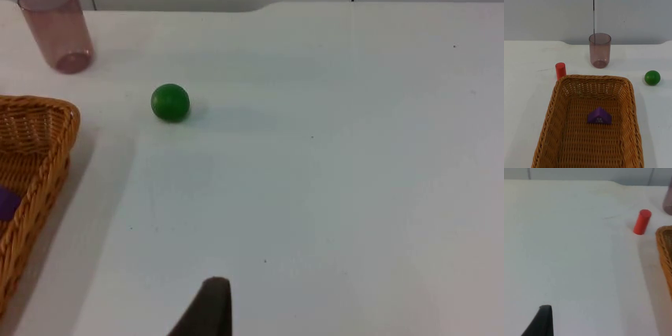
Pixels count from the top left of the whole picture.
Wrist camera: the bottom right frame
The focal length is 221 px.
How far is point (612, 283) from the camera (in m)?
0.484
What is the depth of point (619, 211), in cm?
66.0
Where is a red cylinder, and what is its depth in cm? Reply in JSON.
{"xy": [642, 221], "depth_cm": 56.0}
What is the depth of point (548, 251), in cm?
54.7
